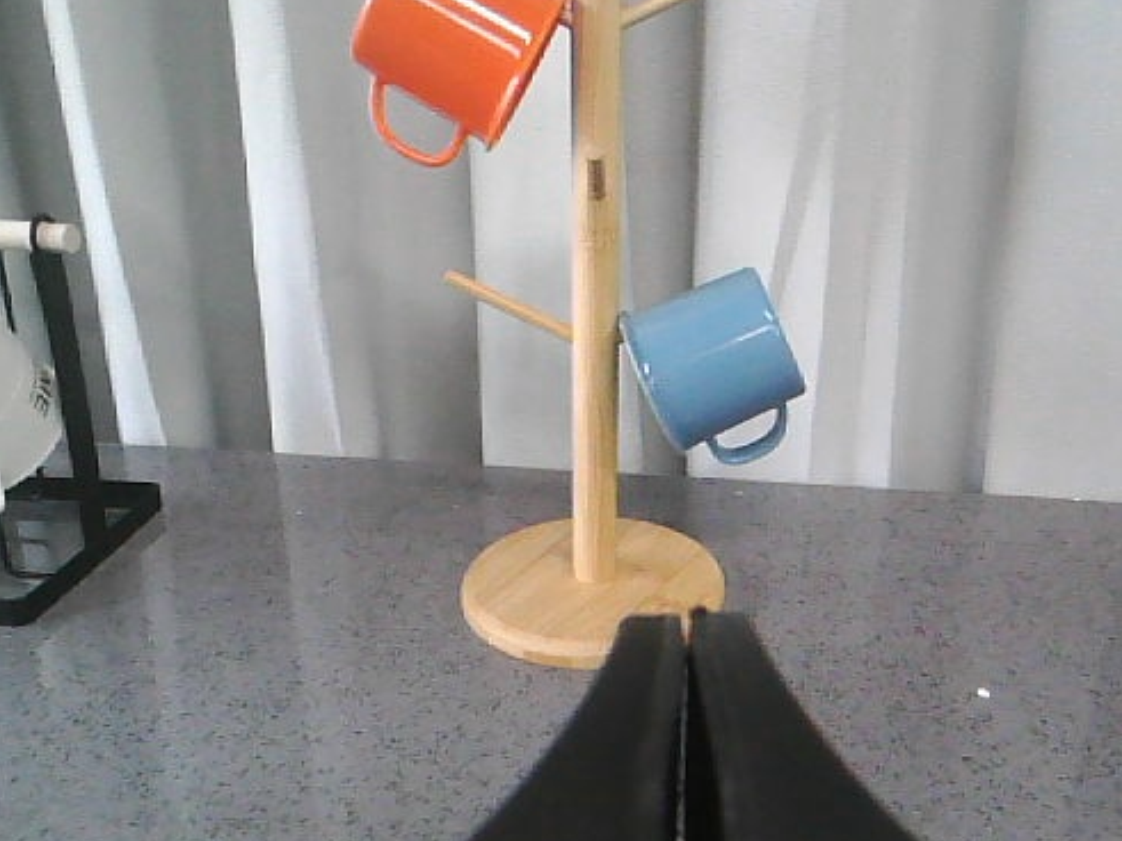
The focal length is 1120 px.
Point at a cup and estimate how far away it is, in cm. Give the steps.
Pixel: (455, 28)
Edge pixels: (361, 10), (522, 92)
Size in pixels = √((522 - 361)² + (92 - 10)²) = 181 px
Real size ≈ 6.8 cm
Distance = focal length · real size / size in pixels = 1120 · 6.8 / 181 = 42.1 cm
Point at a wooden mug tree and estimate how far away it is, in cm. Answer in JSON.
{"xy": [547, 593], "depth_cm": 54.4}
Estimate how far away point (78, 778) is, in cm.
43.4
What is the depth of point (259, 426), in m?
0.737
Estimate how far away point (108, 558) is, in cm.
59.0
